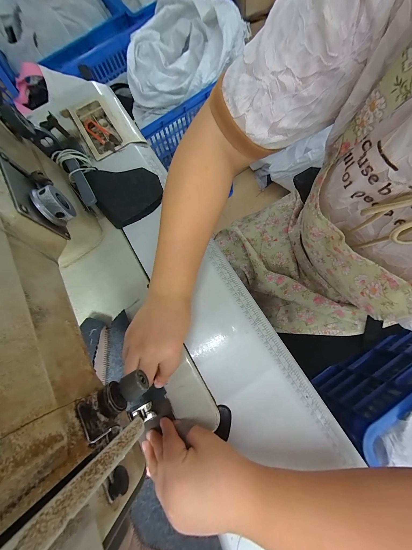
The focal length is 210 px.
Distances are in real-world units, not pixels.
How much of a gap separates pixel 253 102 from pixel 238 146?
42 mm

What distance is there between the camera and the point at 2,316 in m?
0.12

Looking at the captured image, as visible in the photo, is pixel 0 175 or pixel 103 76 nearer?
pixel 0 175

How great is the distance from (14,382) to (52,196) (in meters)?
0.16

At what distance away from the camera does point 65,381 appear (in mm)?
148

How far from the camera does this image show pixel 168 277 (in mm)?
259

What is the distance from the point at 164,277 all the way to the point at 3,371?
16.8 centimetres

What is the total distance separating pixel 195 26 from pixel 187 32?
3.8 cm

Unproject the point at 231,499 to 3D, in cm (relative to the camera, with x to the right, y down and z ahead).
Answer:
(2.3, 19.7, 18.1)

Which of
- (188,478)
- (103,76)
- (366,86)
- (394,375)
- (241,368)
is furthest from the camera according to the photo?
(103,76)

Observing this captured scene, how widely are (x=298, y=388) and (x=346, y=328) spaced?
8.24 inches

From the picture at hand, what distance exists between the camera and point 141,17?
2.629 ft

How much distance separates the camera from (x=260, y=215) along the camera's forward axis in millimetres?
502

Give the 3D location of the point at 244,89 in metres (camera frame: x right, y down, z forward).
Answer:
(0.036, -0.175, 0.195)

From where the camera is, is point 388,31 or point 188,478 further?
point 188,478

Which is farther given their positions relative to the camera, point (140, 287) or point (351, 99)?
point (140, 287)

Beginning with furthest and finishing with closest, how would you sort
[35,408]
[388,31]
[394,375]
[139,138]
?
[394,375], [139,138], [388,31], [35,408]

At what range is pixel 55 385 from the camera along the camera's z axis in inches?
5.53

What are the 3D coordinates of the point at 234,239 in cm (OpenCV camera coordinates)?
(6.9, -8.3, 49.2)

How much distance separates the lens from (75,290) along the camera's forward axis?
334 millimetres

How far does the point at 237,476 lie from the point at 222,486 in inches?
0.60

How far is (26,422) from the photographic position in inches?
4.05

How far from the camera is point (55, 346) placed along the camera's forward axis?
156mm
